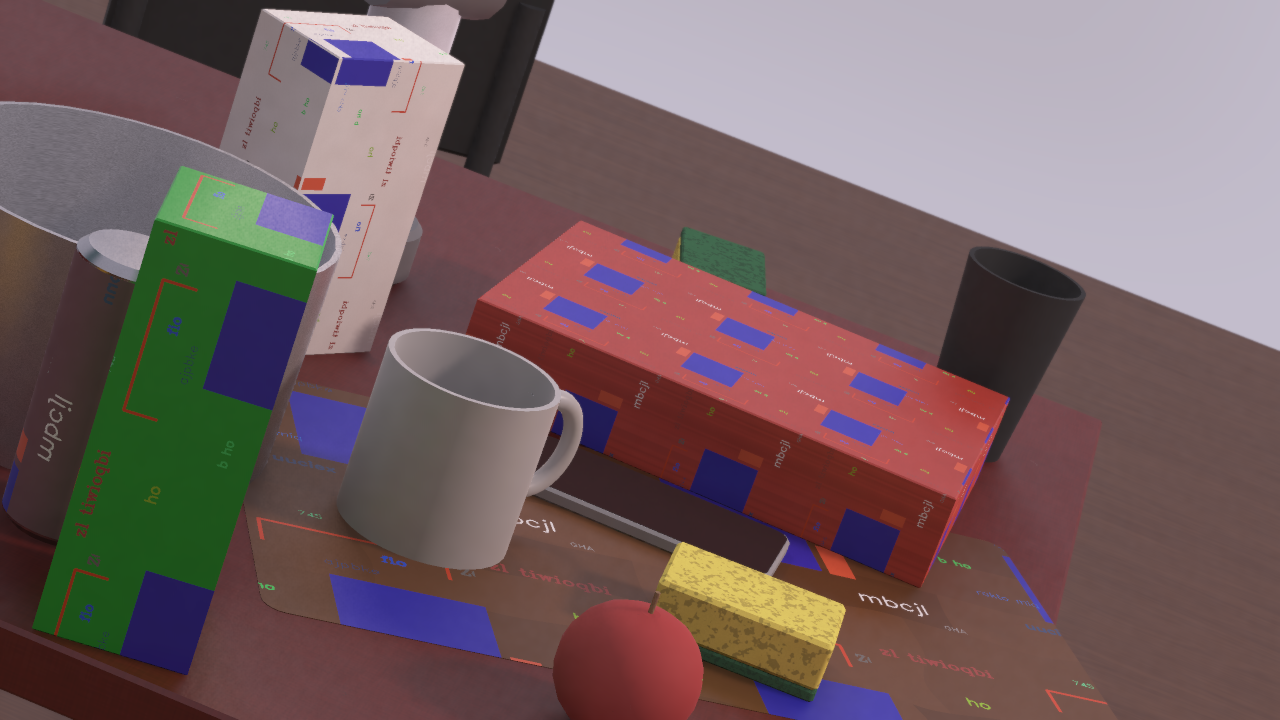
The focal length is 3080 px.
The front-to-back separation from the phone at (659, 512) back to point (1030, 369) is 0.24 metres.
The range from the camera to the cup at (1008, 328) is 1.82 metres.
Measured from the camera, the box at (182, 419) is 1.24 metres away.
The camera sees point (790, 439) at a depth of 1.63 metres.
